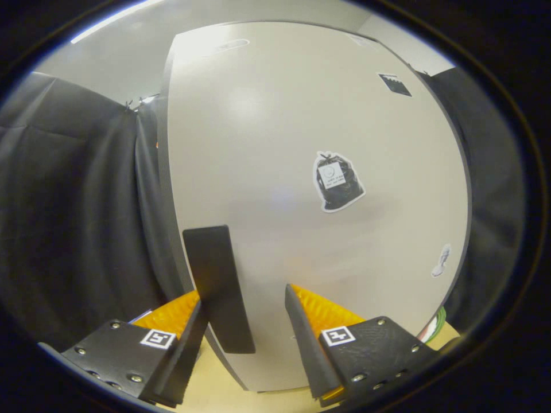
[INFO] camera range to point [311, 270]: 6 inches
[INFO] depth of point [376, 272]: 6 inches
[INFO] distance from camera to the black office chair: no black office chair visible
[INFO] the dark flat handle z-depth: 4 inches
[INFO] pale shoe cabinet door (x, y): [293, 143]
